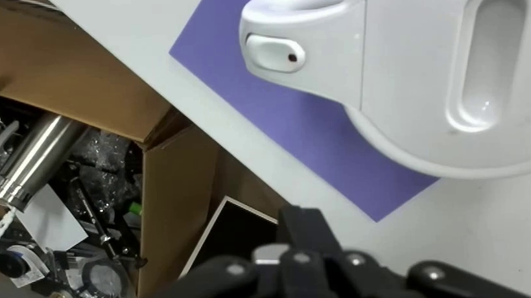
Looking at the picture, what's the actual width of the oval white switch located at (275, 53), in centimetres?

Approx. 1.6 centimetres.

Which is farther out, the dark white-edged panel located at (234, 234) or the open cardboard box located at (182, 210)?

The dark white-edged panel.

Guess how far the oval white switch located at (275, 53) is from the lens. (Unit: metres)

Approx. 0.231 metres.

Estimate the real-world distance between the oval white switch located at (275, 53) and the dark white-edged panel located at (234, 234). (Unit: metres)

Approx. 1.043 metres.

